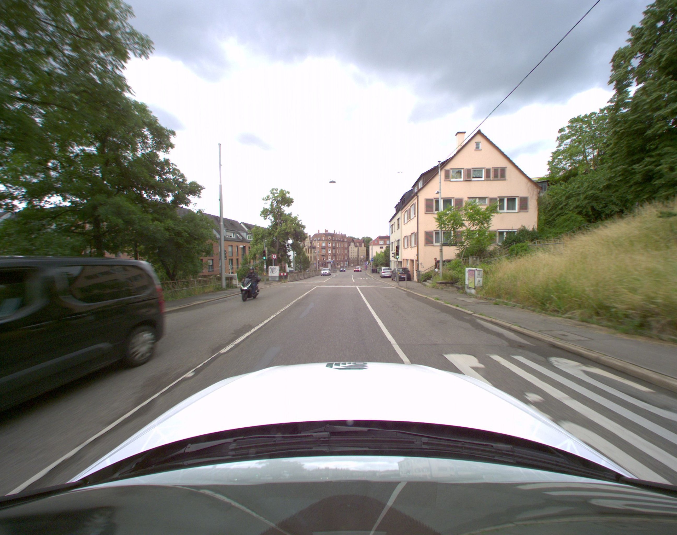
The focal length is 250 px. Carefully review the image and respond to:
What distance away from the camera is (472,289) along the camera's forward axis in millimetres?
12753

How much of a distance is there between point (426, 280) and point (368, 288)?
19.8 ft

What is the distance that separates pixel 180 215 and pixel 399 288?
51.6ft

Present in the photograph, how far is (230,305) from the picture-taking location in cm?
1107

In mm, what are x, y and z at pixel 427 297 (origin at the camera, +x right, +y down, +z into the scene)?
(4305, 1605, 12982)

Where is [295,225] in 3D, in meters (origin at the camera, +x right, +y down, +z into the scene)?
(-6.56, -5.58, 34.99)

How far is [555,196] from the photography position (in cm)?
2725

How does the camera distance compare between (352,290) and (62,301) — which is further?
(352,290)

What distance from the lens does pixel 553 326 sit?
245 inches

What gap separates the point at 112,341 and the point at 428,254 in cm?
2297

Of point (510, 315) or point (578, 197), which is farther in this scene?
point (578, 197)

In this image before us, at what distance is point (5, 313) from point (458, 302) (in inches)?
459

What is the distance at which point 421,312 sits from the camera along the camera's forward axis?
8.91 meters

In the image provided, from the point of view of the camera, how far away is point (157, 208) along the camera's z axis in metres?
14.7

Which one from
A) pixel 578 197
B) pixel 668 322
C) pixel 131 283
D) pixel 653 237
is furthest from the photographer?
pixel 578 197

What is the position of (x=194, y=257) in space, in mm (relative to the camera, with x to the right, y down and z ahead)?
(-9617, -536, 16370)

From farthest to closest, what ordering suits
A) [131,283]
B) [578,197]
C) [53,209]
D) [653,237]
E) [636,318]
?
[578,197] → [53,209] → [653,237] → [636,318] → [131,283]

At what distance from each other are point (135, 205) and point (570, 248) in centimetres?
2309

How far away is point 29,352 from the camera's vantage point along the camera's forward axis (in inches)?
105

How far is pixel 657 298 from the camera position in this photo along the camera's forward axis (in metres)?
5.11

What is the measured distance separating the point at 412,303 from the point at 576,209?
80.3 feet

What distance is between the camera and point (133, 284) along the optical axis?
4.57 m

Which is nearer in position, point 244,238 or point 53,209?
point 53,209
